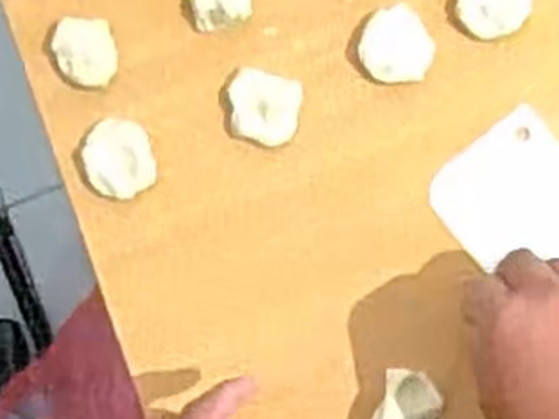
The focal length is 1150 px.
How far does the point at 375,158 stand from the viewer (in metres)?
0.648

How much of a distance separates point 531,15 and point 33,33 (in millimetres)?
284

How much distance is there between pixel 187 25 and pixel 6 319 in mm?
868

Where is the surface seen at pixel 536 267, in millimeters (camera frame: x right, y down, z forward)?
(128, 29, 562)

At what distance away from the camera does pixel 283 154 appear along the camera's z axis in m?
0.655

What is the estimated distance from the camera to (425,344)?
63.2 cm

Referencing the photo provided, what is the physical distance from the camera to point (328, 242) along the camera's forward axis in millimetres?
647

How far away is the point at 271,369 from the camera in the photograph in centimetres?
64.0

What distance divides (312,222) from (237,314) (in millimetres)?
66

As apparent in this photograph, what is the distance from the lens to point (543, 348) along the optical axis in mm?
509

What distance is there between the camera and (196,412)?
0.552m

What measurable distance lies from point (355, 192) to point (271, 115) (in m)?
0.064

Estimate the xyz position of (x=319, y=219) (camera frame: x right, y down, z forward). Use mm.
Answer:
(23, 6, 649)

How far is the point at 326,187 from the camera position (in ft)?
2.133

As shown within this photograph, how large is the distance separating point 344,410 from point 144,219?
0.514 ft

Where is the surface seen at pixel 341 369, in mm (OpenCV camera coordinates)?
(34, 89, 636)

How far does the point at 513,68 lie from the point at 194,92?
0.590 feet

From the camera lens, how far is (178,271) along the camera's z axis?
25.85 inches
